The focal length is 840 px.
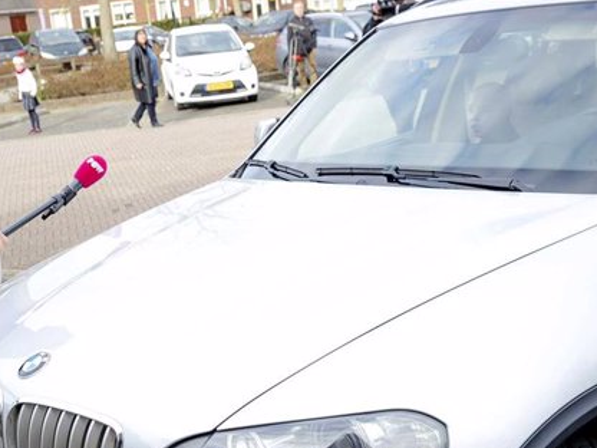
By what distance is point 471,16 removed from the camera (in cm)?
348

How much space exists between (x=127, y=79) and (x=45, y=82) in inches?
87.7

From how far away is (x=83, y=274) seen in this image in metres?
2.73

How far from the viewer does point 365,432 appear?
1.78 m

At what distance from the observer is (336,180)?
122 inches

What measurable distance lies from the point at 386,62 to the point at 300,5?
12.5 m

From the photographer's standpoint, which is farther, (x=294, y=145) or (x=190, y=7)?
(x=190, y=7)

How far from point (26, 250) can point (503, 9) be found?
5780 mm

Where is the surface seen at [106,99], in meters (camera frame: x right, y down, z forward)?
(-4.95, -3.21, 21.34)

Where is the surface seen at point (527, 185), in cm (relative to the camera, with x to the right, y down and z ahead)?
(72, -12, 268)

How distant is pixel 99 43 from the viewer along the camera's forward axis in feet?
125

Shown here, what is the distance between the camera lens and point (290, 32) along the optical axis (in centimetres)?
1634

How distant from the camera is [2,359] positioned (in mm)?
2341

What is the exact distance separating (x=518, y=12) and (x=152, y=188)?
711 centimetres

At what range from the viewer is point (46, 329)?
2378 millimetres

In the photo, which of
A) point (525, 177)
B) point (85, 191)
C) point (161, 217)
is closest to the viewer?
point (525, 177)

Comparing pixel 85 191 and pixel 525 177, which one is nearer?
pixel 525 177

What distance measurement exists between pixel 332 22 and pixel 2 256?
12.1 meters

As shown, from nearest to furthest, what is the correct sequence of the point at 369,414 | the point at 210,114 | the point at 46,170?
the point at 369,414 < the point at 46,170 < the point at 210,114

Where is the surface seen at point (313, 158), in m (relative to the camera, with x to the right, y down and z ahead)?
(0.06, -0.26, 3.37)

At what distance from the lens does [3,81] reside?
3003 centimetres

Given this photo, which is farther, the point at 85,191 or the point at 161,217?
the point at 85,191

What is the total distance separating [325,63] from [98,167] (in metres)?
15.0
